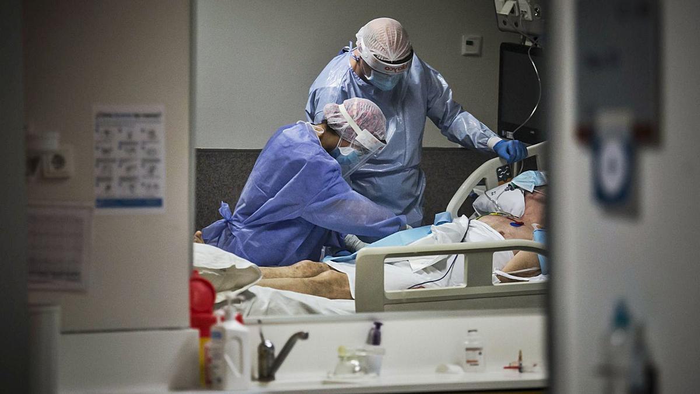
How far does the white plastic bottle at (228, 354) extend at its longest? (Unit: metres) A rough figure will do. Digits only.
0.2

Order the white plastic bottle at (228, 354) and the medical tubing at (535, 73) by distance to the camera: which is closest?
white plastic bottle

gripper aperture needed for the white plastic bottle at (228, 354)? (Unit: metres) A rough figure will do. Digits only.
0.1

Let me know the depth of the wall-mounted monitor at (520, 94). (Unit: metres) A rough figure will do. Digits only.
4.4

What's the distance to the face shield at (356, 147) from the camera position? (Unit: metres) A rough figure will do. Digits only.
4.0

